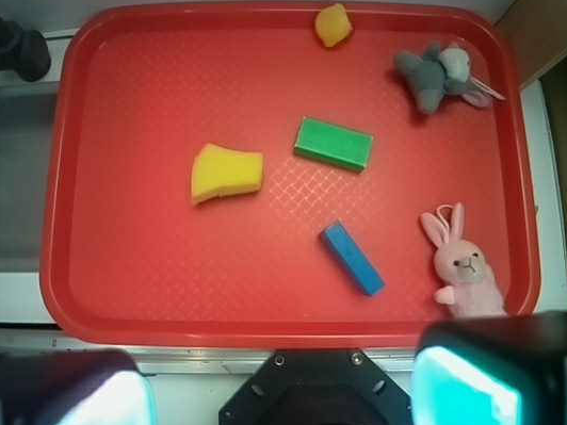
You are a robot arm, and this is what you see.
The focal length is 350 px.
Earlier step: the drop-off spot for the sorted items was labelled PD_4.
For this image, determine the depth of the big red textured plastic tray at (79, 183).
0.304 m.

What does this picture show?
It shows an overhead view of small toys and blocks spread out on a tray, with part of a robot gripper at the bottom.

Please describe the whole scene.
A red tray with a rounded rim holds several small items, seen from above. On it are a yellow piece that looks like a sponge, a small yellow lemon-shaped object, a green block, a blue block, a grey plush toy and a pink plush rabbit. Part of a black gripper shows at the bottom edge of the picture.

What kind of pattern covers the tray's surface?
A fine raised diamond-like texture

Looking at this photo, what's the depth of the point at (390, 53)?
0.333 m.

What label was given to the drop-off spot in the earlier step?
PD_4

